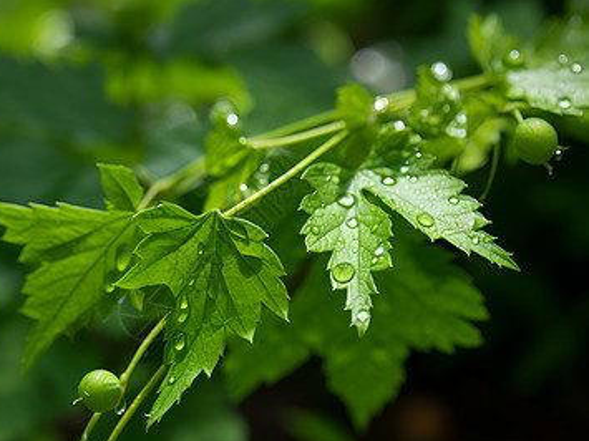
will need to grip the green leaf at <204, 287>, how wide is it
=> 4.4 centimetres
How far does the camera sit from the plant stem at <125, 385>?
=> 20.7 centimetres
